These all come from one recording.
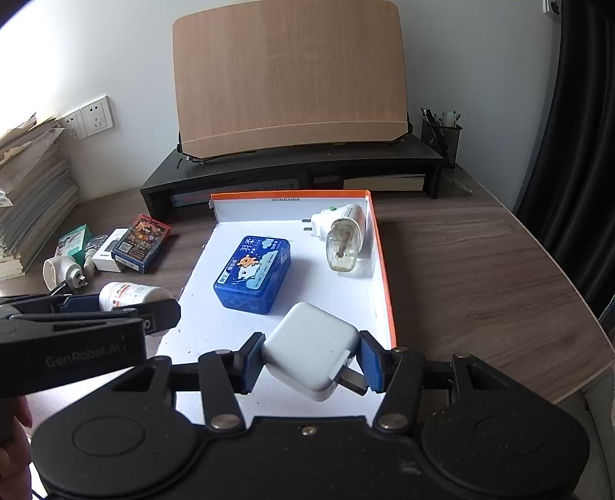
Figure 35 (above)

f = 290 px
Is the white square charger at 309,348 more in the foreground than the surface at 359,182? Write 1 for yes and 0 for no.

1

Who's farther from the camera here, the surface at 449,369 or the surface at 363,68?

surface at 363,68

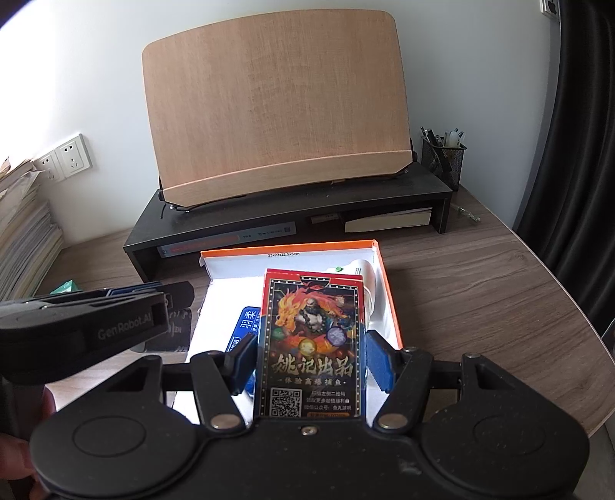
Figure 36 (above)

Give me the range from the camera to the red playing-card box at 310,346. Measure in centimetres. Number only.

13

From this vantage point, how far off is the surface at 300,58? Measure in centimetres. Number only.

33

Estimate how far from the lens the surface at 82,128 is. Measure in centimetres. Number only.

40

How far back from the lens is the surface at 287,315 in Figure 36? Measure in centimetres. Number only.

14

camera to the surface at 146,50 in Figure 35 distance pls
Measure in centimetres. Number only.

39

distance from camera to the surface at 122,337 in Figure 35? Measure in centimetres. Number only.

9

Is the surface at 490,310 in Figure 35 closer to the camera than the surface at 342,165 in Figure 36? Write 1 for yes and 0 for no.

1

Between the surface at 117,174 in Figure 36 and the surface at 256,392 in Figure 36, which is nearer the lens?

surface at 256,392 in Figure 36

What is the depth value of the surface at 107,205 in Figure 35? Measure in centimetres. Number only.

54

